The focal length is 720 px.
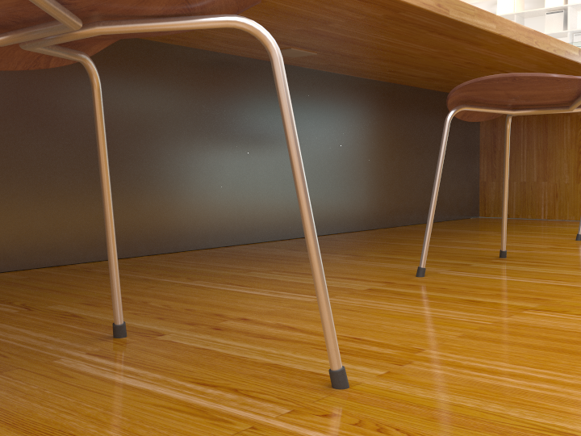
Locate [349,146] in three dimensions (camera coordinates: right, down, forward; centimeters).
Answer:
(21, -25, 254)

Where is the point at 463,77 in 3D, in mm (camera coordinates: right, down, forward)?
(628, -511, 2566)

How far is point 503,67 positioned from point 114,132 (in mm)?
1292

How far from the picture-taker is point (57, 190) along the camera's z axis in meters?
1.67

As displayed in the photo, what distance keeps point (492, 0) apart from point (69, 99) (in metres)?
9.89

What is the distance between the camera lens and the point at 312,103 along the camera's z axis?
7.77ft

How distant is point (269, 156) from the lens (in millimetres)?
2218

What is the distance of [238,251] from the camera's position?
1969 millimetres

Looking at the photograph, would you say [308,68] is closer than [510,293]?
No

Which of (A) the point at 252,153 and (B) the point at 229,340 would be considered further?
(A) the point at 252,153

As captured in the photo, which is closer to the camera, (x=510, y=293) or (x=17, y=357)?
(x=17, y=357)

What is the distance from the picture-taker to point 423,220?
295cm

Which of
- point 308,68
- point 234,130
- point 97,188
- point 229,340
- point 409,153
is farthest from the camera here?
point 409,153

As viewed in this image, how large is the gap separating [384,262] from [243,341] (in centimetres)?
84

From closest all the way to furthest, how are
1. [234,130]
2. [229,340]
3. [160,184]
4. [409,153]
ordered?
[229,340] → [160,184] → [234,130] → [409,153]

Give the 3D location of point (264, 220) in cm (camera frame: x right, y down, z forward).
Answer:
(-8, 1, 221)

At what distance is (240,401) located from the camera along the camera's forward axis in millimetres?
681

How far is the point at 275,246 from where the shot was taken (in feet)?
6.85

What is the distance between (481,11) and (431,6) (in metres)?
0.24

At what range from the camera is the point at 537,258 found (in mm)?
1751

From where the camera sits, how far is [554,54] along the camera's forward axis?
2.07 metres

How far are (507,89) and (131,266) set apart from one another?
92cm

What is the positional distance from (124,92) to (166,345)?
1049 millimetres
